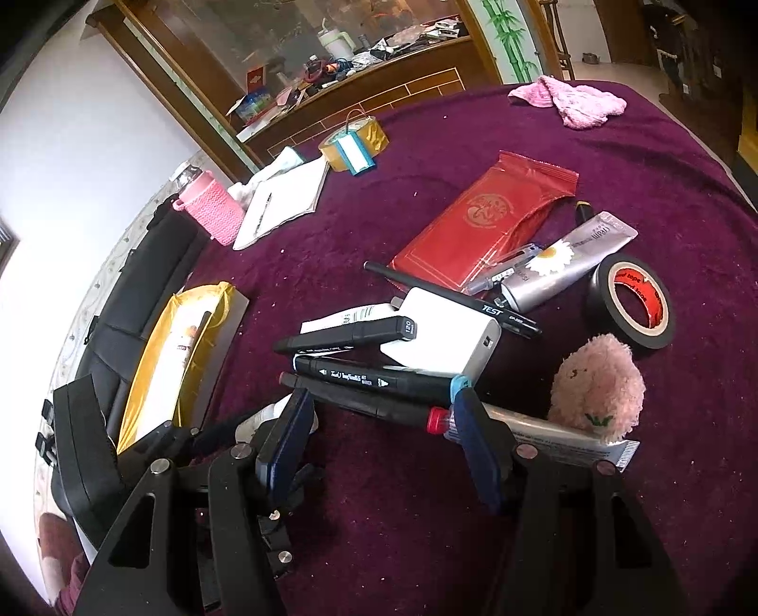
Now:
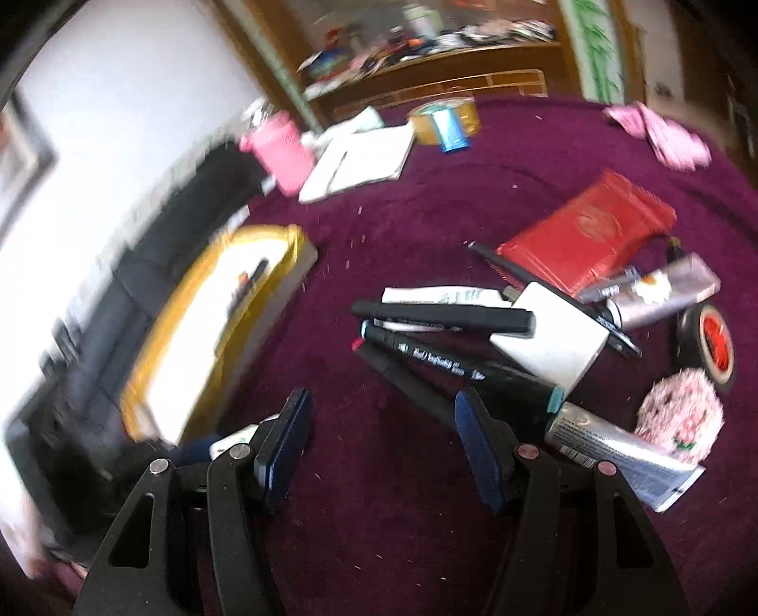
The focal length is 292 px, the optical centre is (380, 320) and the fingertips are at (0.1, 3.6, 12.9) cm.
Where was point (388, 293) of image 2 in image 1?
[305, 325]
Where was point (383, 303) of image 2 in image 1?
[297, 336]
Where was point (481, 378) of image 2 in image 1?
[385, 385]
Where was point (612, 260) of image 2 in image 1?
[504, 243]
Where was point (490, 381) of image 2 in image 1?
[395, 386]
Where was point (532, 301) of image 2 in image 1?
[412, 306]
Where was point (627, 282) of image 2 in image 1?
[525, 261]
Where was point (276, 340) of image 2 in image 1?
[223, 383]
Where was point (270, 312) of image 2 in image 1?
[214, 360]
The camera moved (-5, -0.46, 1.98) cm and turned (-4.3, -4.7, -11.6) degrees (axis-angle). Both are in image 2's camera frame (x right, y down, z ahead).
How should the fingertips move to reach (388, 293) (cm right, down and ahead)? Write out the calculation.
Match in image 1: (305, 325)
Lens distortion: small
Corrected for the turn = (305, 325) rotated by (4.3, 4.7, 11.6) degrees = (332, 291)
Disparity in x = 332 - 388 = -56 px
Pixels from centre = 332 - 380 = -48 px
Depth = (focal length × move right - pixels from centre × move ahead) / disparity = (292 × (-5) - (-48) × 1.98) / (-56) = (-1460 - (-95.04)) / (-56) = -1364.96 / (-56) = 24.4 cm
Right of the camera = (x - centre x) × depth / focal length = (388 - 380) × 24.4 / 292 = 0.7 cm
Down from the camera = (y - centre y) × depth / focal length = (293 - 320) × 24.4 / 292 = -2.3 cm
Offset = (right, down, depth) - fingertips = (0.7, -2.3, 24.4) - (0.1, 3.6, 12.9) = (0.6, -5.9, 11.5) cm
Between the fingers? no
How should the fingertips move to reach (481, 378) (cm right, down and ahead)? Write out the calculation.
Match in image 1: (385, 385)
Lens distortion: too large to triangulate
Depth by eye ≈ 14.8 cm
Right of the camera ≈ 5.4 cm
Down from the camera ≈ 3.1 cm
Offset = (right, down, depth) - fingertips = (5.4, 3.1, 14.8) - (0.1, 3.6, 12.9) = (5.3, -0.5, 1.9) cm
Between the fingers? no
